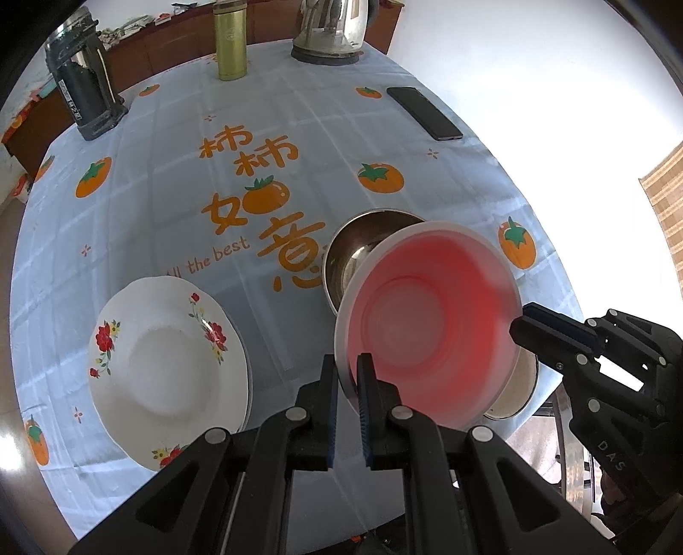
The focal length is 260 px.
In the comparison between the steel bowl @ [354, 252] and the translucent pink plastic bowl @ [427, 325], the closer to the camera is the translucent pink plastic bowl.
Compared with pixel [464, 272], pixel [531, 212] is farther from the lens by 21 cm.
The white enamel bowl @ [515, 397] is at a depth of 22 cm.
The translucent pink plastic bowl @ [427, 325] and the steel bowl @ [354, 252] are 10 cm apart.
Depth comparison of pixel [401, 385] and pixel [359, 68]: the farther is pixel [359, 68].
In camera coordinates, pixel [528, 210] has a depth of 36 cm.
In this image, the depth of pixel [344, 497] is roughly 21 cm.
